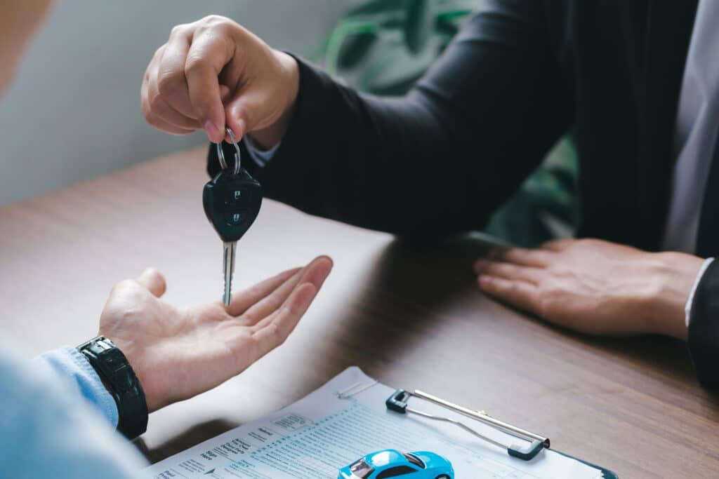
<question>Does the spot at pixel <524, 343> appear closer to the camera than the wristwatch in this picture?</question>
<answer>nope</answer>
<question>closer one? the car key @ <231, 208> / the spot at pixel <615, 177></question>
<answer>Of the car key @ <231, 208> and the spot at pixel <615, 177>, the one in front from the camera's view is the car key @ <231, 208>.</answer>
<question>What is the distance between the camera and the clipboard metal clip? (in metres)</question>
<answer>The distance from the camera to the clipboard metal clip is 0.721 metres.</answer>
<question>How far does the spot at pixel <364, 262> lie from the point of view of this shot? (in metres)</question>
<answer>From the lens, the spot at pixel <364, 262> is about 0.941 metres away.</answer>
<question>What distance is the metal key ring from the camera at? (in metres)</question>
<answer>The range from the camera to the metal key ring is 0.767 metres.</answer>
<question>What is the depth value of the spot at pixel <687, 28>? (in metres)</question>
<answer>The spot at pixel <687, 28> is at a depth of 0.890 metres.</answer>
